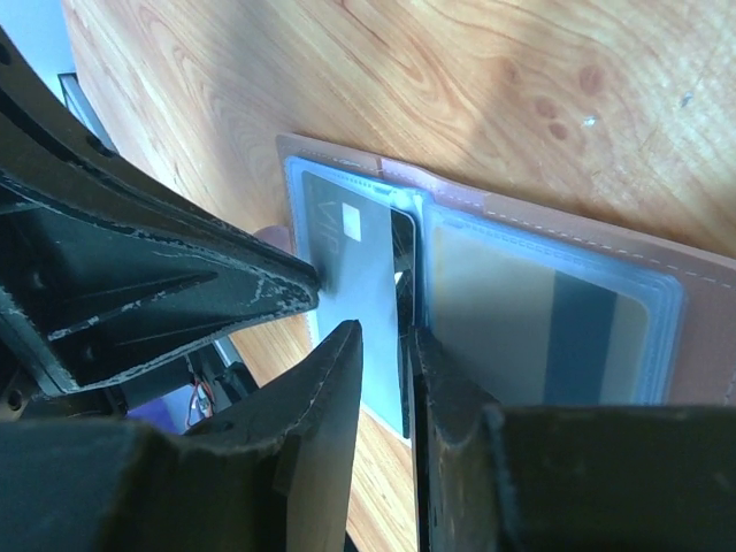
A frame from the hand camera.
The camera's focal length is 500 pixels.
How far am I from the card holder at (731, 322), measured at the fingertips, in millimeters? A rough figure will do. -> 92 millimetres
